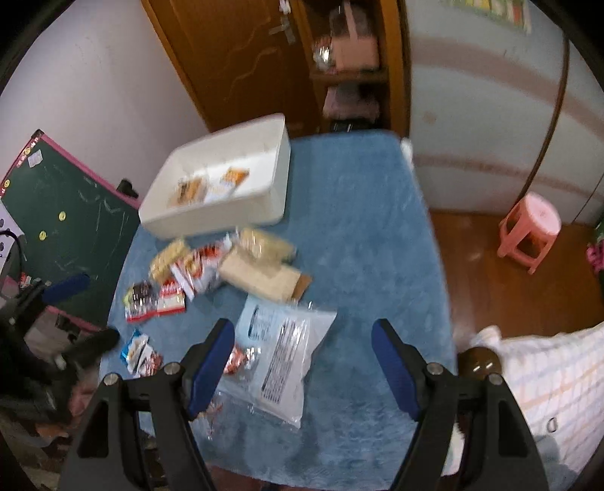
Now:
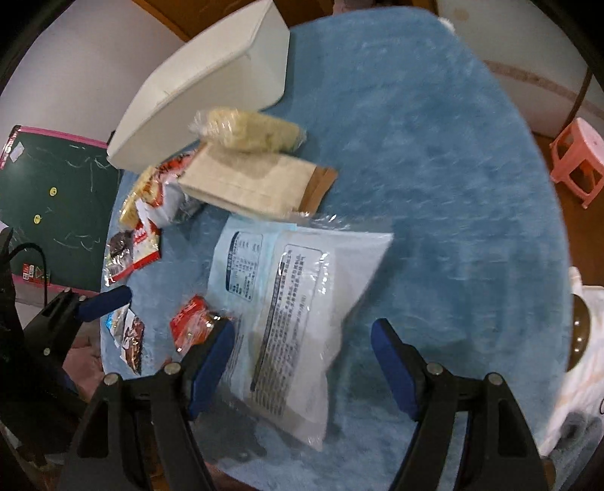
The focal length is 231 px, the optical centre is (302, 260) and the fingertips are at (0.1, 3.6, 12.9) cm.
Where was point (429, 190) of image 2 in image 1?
[361, 290]
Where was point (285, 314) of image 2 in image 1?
[285, 349]
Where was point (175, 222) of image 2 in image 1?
[206, 290]
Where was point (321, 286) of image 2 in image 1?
[303, 335]
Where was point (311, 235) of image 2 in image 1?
[298, 311]
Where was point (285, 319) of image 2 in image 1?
[284, 351]
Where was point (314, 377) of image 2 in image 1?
[297, 379]
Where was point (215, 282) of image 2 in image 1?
[240, 331]
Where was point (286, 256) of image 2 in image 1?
[286, 321]
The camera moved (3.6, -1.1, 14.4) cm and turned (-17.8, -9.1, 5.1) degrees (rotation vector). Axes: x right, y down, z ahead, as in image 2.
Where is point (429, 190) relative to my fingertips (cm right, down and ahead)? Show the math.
In image 1: (361, 290)
Lens distortion: too large to triangulate
Estimated depth: about 13.5 cm
Right of the camera: about 8.6 cm
Down from the camera: about -4.7 cm
Offset = (right, down, depth) - fingertips = (8.6, -4.7, 13.5) - (0.1, 3.6, 12.9) = (8.5, -8.3, 0.6) cm
Would closing now pinch that exact spot? no
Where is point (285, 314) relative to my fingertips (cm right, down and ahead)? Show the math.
In image 1: (285, 349)
Lens distortion: too large to triangulate
Estimated depth: about 12.3 cm
Right of the camera = (x - centre x) * depth / focal length = (285 - 302) * 12.3 / 231 = -0.9 cm
Down from the camera = (y - centre y) * depth / focal length = (314 - 260) * 12.3 / 231 = 2.9 cm
Offset = (right, down, depth) - fingertips = (-0.9, 2.9, 12.3) - (0.1, 3.6, 12.9) = (-1.0, -0.7, -0.6) cm
Would closing now pinch that exact spot? yes
